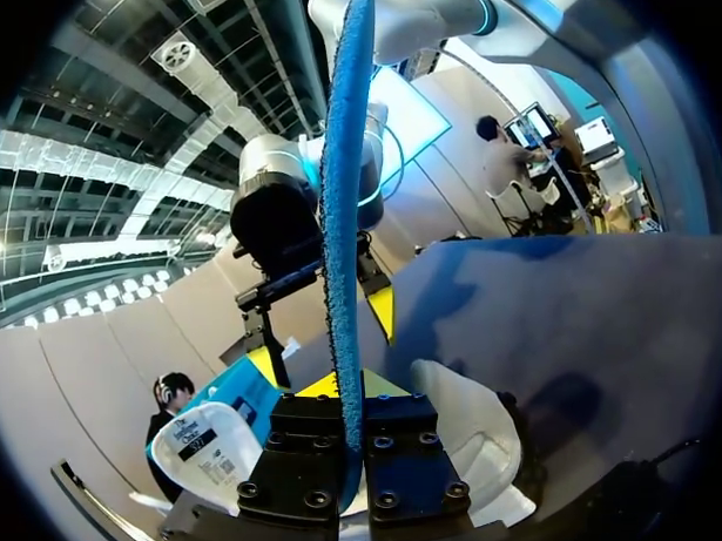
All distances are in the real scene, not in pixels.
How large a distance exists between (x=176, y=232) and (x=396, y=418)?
728.8 cm

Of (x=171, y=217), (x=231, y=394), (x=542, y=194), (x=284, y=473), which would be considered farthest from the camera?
(x=171, y=217)

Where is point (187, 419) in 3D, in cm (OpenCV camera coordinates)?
(-11.8, 10.2, 11.6)

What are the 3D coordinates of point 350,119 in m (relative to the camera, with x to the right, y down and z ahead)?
(-0.002, -0.035, 0.049)

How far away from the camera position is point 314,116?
578.2 cm

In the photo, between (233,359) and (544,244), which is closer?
(544,244)

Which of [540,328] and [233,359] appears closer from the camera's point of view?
[540,328]

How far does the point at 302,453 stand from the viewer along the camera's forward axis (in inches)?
2.36

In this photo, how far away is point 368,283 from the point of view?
19.0 cm

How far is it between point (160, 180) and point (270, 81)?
314.9 cm

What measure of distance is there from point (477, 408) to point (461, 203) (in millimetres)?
2153

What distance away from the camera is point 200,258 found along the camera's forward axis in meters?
6.100

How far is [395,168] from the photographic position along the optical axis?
1.695 meters

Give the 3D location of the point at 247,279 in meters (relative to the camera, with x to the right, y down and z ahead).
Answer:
(-1.226, 0.098, 2.483)

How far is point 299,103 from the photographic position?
511.7 cm

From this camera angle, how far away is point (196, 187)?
4.567 m

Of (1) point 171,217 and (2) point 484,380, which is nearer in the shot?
(2) point 484,380

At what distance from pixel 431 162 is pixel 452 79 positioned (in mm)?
1097

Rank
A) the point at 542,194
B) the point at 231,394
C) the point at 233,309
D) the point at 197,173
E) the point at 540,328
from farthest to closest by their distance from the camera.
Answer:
the point at 197,173 → the point at 233,309 → the point at 542,194 → the point at 231,394 → the point at 540,328

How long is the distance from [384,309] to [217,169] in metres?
6.433

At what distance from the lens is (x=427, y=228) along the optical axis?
6.899 ft

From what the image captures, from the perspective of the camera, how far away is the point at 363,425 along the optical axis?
70 millimetres

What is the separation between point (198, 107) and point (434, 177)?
4.704 metres
